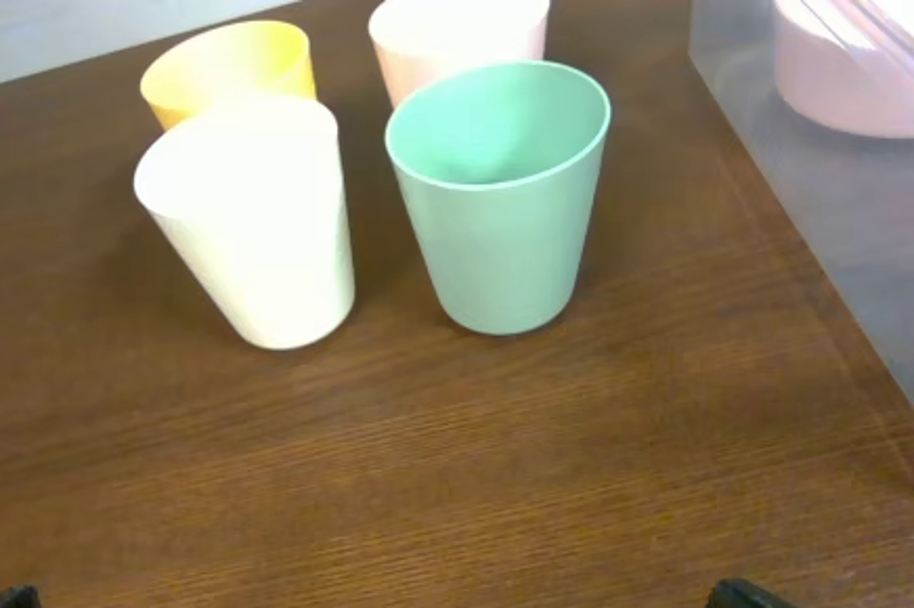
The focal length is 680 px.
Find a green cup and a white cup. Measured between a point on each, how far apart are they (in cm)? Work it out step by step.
Green cup: pixel (495, 135), depth ≈ 27.2 cm
White cup: pixel (240, 179), depth ≈ 28.1 cm
Offset across the image ≈ 10.5 cm
Depth offset = 28.1 - 27.2 = 0.9 cm
Straight-line distance = sqrt(offset across the image^2 + depth offset^2) = sqrt(10.5^2 + 0.9^2) = 10.5 cm
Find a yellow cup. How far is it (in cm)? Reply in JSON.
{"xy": [248, 55], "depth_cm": 32.7}
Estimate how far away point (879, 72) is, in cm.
20.5
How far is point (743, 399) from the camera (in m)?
0.24
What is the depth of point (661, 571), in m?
0.21
